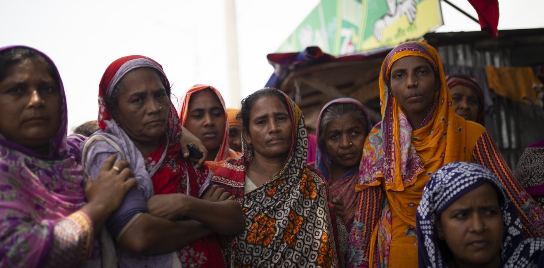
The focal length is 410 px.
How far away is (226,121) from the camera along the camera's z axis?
3.90 m

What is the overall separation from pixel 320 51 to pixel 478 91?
238 cm

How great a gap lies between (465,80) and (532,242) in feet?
8.17

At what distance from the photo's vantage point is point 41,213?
1813 mm

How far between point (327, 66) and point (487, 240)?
4462 millimetres

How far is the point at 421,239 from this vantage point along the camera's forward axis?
237 cm

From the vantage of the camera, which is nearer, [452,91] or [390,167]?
[390,167]

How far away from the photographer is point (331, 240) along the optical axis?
2.81 meters

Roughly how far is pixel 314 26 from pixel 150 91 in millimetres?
8336

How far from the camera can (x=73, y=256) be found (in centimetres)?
177

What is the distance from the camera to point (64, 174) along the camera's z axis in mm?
2006

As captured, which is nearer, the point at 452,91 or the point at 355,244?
the point at 355,244

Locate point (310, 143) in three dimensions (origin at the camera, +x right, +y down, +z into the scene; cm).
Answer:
(51, 12, 544)

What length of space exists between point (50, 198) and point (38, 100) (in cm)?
46

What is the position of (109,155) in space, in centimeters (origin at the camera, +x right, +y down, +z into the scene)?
(-85, 11, 213)

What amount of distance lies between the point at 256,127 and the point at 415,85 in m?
1.17

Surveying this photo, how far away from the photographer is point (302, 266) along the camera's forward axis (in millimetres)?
2662

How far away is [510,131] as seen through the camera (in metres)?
6.00

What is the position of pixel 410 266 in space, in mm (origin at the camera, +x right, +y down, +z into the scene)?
(927, 891, 2725)

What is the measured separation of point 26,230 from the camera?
1.65 m

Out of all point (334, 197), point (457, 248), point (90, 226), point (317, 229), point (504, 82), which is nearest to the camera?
point (90, 226)

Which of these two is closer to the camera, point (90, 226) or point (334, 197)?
point (90, 226)

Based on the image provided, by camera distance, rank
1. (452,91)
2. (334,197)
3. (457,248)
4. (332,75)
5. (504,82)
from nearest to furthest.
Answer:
(457,248) → (334,197) → (452,91) → (504,82) → (332,75)
